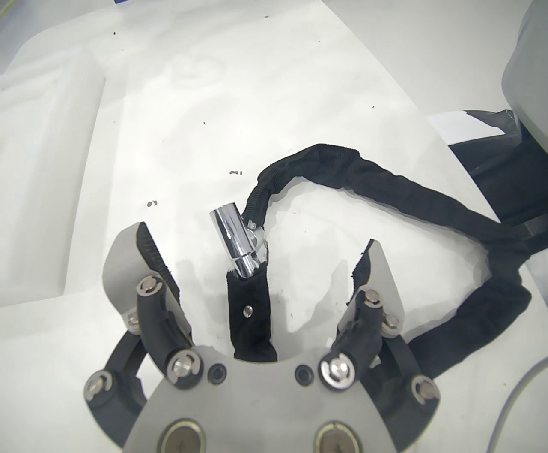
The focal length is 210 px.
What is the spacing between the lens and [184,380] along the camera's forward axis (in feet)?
0.183

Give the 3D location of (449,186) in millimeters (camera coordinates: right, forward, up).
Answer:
(164, 171, 38)

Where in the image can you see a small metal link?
[257,235]

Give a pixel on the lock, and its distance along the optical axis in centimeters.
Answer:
(385, 176), 15.7 centimeters

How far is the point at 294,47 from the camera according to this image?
266mm

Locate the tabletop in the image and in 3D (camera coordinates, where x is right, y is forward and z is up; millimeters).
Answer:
[265, 94], at (4, 231, 155)

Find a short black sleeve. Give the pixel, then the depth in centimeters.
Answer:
(250, 313), 12.6 centimeters

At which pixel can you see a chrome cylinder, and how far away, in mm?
(233, 242), 130 mm

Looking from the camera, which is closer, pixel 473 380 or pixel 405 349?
pixel 405 349

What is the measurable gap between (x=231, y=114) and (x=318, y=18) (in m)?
0.246

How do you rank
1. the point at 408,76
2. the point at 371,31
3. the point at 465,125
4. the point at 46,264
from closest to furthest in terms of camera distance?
1. the point at 46,264
2. the point at 465,125
3. the point at 408,76
4. the point at 371,31

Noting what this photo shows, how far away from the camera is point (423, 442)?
0.345ft

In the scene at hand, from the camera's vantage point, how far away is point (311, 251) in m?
0.155

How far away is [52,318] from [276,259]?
180 mm

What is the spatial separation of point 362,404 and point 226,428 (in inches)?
1.42

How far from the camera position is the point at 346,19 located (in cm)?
139.9

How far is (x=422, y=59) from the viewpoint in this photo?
1199 millimetres

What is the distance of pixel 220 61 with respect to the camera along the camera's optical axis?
262 millimetres

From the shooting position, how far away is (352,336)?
7.2cm

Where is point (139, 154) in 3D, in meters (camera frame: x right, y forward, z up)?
(-0.126, 0.207, 0.078)

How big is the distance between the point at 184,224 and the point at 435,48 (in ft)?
6.724

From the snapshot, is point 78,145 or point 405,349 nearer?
point 405,349
